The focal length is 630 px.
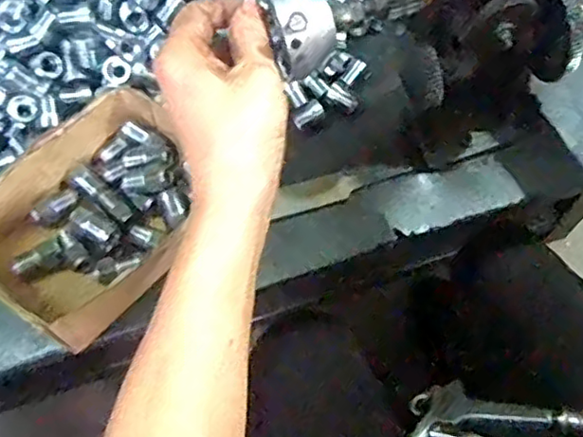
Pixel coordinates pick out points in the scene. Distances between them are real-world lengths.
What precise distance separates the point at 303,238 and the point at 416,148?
119 millimetres

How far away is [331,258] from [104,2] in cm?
26.3

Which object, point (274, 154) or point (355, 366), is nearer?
point (274, 154)

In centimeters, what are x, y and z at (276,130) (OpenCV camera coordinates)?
(-0.7, -4.5, 31.9)

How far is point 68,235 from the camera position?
46.8 centimetres

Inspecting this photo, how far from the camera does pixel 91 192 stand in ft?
1.594

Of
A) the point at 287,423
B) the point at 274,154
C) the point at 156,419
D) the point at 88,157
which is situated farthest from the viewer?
the point at 287,423

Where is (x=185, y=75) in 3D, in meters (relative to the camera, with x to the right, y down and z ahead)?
(-0.052, -0.071, 0.318)

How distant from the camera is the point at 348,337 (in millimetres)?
612

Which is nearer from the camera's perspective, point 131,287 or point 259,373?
point 131,287

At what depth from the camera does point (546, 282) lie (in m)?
0.580

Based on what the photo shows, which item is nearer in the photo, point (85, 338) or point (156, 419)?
point (156, 419)

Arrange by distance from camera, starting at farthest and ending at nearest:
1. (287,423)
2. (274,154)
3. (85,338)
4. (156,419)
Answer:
(287,423), (85,338), (274,154), (156,419)

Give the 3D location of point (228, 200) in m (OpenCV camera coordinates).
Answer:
(-0.030, -0.009, 0.316)

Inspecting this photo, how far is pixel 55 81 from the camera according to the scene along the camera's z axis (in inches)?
19.77

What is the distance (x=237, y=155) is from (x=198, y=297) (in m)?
0.072

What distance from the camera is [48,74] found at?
0.501 metres

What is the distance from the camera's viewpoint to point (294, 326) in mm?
613

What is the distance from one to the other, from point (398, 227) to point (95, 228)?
0.219 meters

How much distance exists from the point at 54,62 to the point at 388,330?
37.5 centimetres

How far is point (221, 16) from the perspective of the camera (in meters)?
0.348

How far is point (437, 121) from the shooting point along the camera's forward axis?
0.500 metres

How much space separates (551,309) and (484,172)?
16.9 cm
